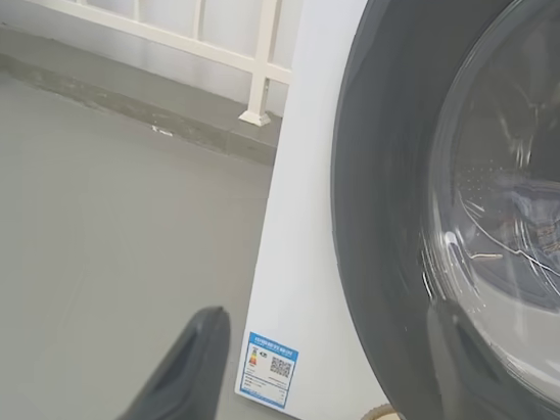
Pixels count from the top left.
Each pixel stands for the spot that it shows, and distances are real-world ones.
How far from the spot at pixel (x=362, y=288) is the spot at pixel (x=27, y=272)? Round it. 61 cm
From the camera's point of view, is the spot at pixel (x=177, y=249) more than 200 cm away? no
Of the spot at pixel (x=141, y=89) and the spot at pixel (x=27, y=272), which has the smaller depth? the spot at pixel (x=27, y=272)
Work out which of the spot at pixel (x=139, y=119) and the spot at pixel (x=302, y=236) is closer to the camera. the spot at pixel (x=302, y=236)
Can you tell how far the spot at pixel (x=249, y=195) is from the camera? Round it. 119 cm
